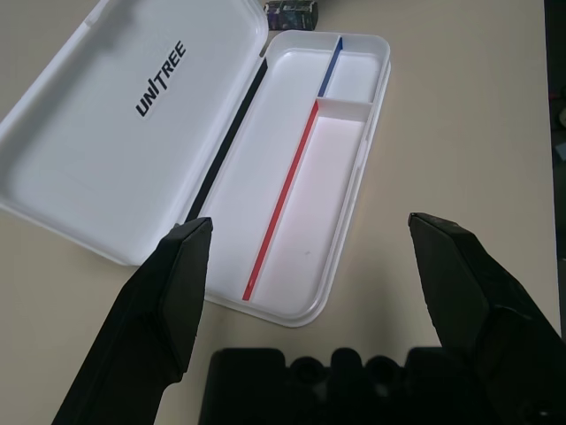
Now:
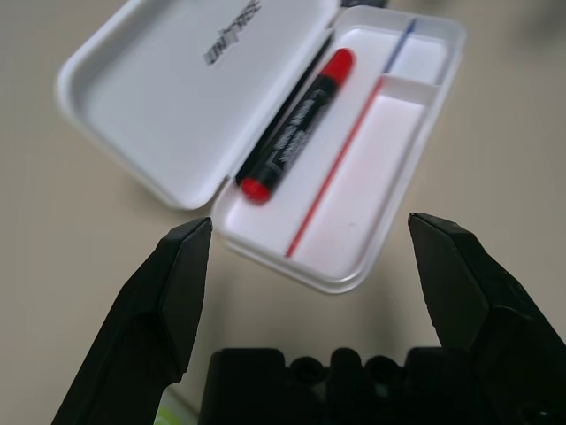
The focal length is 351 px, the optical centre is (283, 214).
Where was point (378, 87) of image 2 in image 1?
[315, 110]
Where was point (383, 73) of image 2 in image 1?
[318, 96]
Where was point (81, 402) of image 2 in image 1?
on the gripper
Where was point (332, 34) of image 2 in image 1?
[264, 62]
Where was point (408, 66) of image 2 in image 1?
[341, 86]
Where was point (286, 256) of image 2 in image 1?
[244, 298]
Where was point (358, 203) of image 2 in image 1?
[310, 230]
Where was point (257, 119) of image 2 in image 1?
[200, 159]
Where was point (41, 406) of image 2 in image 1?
out of view
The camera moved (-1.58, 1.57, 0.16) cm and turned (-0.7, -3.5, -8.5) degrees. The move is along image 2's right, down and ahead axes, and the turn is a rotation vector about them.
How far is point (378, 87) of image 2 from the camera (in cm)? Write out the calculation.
In image 1: (315, 110)
Lens distortion: small
With the camera's turn undone = (315, 110) rotated by (0.7, 3.5, 8.5) degrees = (352, 112)
Shift in x = 352 - 378 = -26 px
Pixels from centre = 352 - 283 = 69 px
Depth = (focal length * move right - pixels from centre * move ahead) / shift = (351 * (-1.58) - 69 * 0.16) / (-26) = (-554.58 - 11.04) / (-26) = -565.62 / (-26) = 21.8 cm
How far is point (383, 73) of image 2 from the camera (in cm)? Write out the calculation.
In image 1: (318, 96)
Lens distortion: small
With the camera's turn undone = (318, 96) rotated by (0.7, 3.5, 8.5) degrees = (358, 98)
Shift in x = 358 - 383 = -25 px
Pixels from centre = 358 - 283 = 75 px
Depth = (focal length * move right - pixels from centre * move ahead) / shift = (351 * (-1.58) - 75 * 0.16) / (-25) = (-554.58 - 12) / (-25) = -566.58 / (-25) = 22.7 cm
